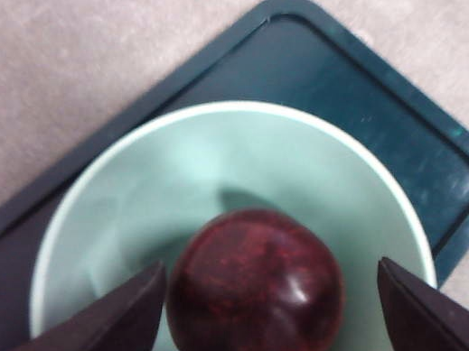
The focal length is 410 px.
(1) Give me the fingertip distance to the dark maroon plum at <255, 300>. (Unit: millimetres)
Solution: 11 millimetres
